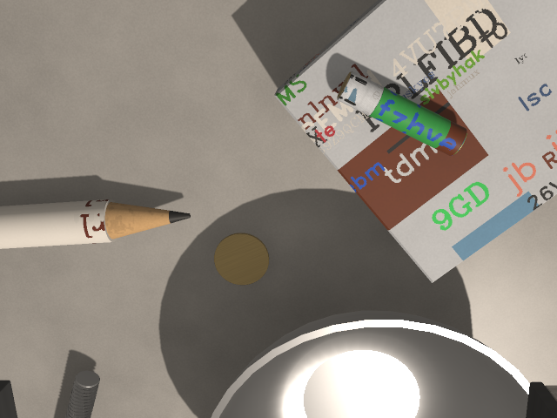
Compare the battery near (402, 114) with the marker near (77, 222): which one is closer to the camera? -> the battery
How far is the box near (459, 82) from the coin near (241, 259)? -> approx. 119 mm
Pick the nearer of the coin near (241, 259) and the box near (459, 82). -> the box
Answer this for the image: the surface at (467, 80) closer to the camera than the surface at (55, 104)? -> yes
